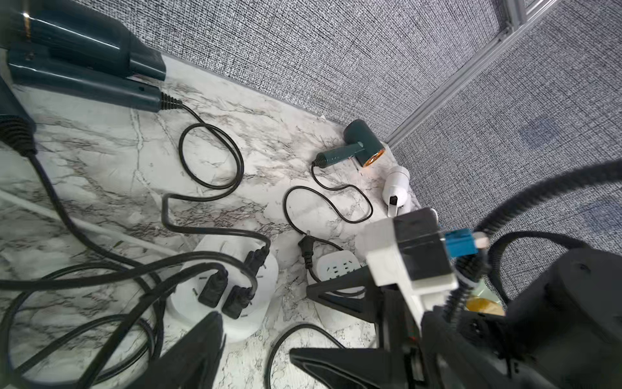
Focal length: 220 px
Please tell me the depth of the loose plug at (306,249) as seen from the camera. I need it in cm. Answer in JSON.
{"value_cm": 32.2}
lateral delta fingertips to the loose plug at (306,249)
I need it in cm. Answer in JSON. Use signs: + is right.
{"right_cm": -1.5}
